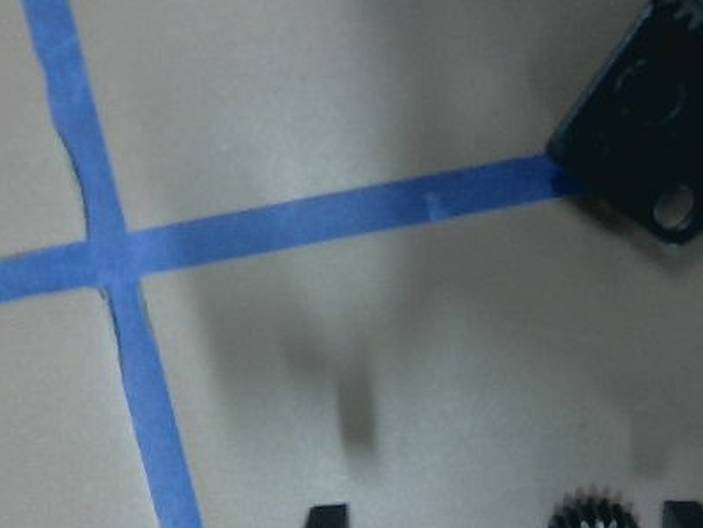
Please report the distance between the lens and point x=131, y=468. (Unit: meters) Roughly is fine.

0.19 m

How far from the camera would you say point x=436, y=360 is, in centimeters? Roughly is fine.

18 cm

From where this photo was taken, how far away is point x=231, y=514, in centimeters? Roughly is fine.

19 cm

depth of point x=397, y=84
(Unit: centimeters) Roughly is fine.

17 cm

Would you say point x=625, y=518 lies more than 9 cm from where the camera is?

yep

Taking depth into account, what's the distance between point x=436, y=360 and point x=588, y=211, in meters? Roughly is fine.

0.05 m

